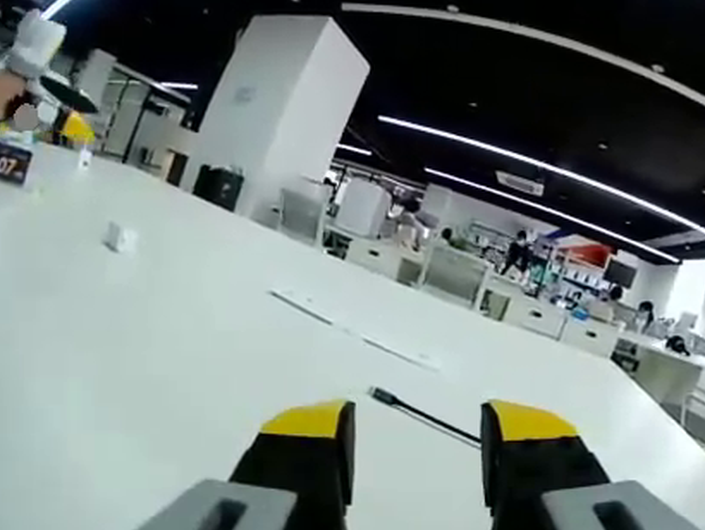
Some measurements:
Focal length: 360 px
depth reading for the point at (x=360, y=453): 24.6 centimeters
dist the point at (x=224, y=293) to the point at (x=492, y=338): 57.6 centimeters
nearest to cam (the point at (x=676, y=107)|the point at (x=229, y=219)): the point at (x=229, y=219)
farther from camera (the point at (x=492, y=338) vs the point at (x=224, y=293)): the point at (x=492, y=338)
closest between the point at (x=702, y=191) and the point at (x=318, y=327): the point at (x=318, y=327)
